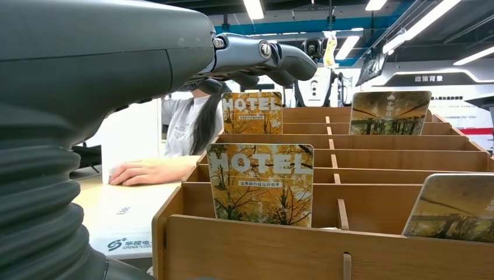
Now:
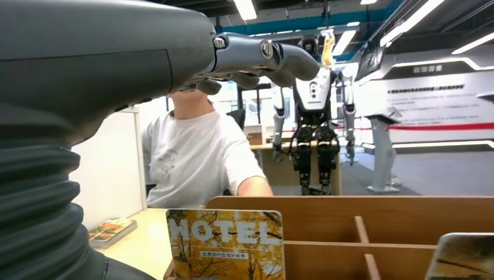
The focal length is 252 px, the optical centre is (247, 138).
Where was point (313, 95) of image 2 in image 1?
[314, 93]
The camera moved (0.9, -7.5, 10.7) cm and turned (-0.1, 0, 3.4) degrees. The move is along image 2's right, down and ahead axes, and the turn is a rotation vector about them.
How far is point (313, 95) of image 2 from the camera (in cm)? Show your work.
Match in image 1: (314, 93)
Lens distortion: small
With the camera's turn undone = (314, 93) rotated by (0.1, 0, -3.4) degrees = (311, 89)
Parallax in y = 89 - 95 = -6 px, too small to triangulate
Estimated depth ≈ 210.2 cm
